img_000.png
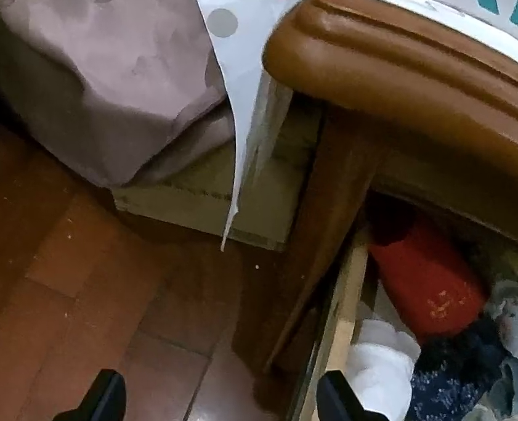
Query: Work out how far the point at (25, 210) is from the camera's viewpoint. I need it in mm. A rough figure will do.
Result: 626
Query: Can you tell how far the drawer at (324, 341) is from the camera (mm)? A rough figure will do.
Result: 214
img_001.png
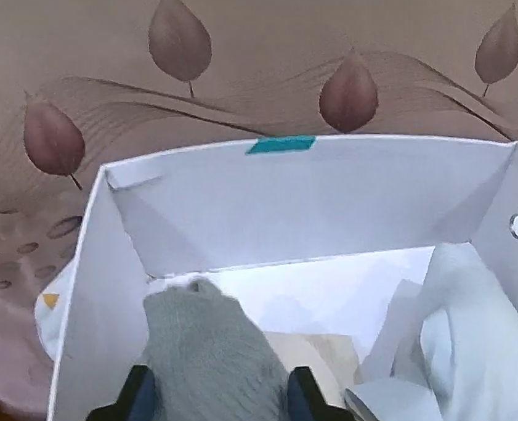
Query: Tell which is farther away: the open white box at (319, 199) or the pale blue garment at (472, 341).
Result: open white box
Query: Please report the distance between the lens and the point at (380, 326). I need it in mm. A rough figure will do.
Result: 262
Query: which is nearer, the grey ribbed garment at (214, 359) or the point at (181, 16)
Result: grey ribbed garment at (214, 359)
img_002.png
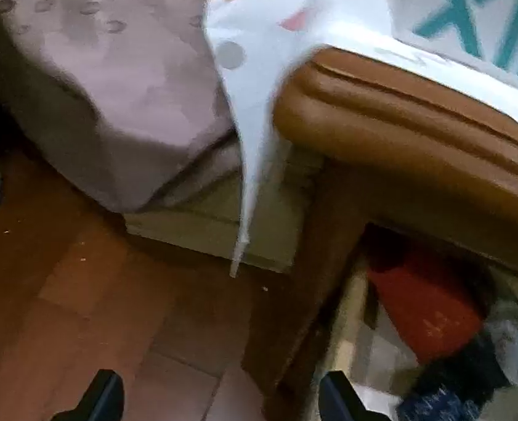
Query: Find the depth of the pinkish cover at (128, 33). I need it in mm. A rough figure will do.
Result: 451
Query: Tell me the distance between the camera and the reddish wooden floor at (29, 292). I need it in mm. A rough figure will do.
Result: 572
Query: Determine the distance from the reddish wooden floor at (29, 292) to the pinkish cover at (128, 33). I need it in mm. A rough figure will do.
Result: 464
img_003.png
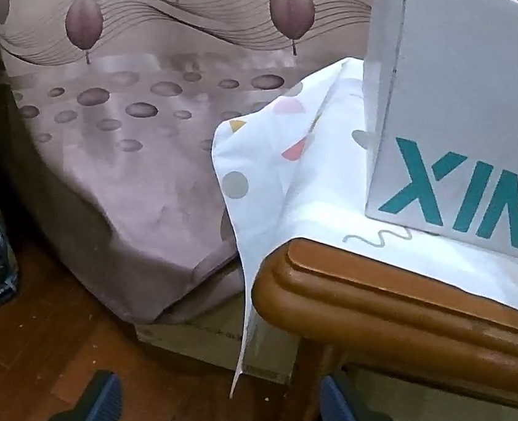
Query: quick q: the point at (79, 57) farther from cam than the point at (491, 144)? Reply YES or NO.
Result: YES
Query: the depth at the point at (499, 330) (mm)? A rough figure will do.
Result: 130
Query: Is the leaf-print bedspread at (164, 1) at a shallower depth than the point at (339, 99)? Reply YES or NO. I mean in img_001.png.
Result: YES
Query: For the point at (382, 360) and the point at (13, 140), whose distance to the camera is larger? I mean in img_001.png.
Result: point at (13, 140)
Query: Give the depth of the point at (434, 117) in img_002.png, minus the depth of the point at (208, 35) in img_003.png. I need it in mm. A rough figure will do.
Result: -338
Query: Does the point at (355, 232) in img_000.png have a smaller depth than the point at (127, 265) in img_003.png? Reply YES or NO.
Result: YES
